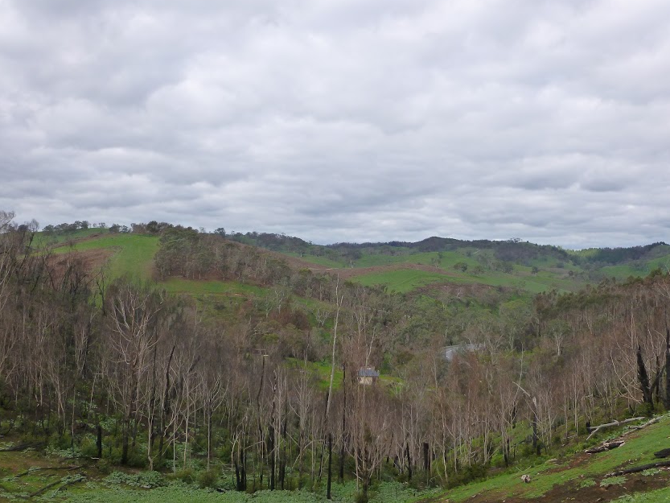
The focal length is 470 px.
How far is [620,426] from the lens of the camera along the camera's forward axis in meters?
43.1

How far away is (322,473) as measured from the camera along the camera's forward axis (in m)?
65.0

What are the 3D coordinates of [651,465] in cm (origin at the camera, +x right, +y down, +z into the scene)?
(1571, 1065, 2247)

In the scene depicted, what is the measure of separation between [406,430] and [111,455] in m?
37.5

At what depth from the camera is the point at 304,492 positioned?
1998 inches

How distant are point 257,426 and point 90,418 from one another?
20176 millimetres

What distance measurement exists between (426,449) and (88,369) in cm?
4941

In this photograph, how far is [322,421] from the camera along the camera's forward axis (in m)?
65.6

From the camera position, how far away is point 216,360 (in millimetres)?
74245

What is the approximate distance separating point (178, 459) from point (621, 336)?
216 feet

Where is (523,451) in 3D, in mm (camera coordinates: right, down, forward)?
(22728, 24217, 55337)

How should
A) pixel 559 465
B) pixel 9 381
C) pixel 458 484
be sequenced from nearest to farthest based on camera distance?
pixel 559 465
pixel 458 484
pixel 9 381

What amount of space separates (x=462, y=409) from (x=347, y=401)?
15.8 metres

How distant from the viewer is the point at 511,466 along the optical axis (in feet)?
158

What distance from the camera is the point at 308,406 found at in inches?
2529

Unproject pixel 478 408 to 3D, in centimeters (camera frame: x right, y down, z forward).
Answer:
(2000, 2181, 6399)

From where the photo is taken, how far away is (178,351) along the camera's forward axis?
63276 millimetres

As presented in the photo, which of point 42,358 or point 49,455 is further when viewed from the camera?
point 42,358

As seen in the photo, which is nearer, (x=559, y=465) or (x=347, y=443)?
(x=559, y=465)

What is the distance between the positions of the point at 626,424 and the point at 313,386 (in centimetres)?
4242

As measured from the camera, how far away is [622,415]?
5469cm

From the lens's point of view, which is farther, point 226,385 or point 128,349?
point 226,385

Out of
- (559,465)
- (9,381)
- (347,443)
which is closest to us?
(559,465)
